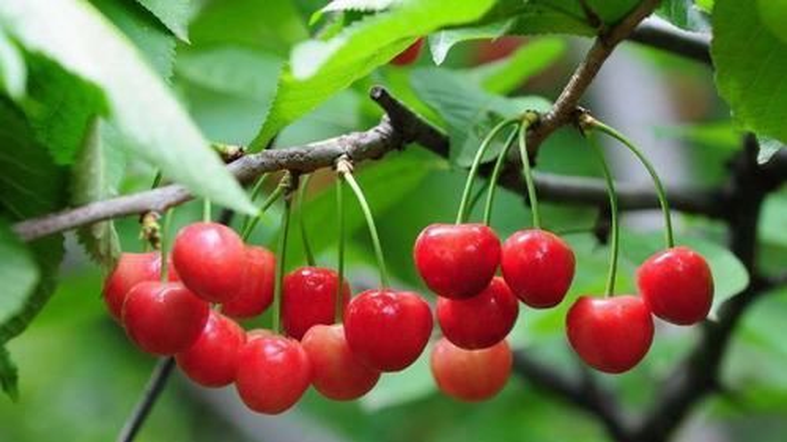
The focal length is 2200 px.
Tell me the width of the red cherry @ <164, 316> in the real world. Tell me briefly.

About 2.0 cm across.

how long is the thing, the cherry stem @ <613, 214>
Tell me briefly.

4.0 cm.

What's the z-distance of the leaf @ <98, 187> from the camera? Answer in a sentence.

Its depth is about 49.5 cm.

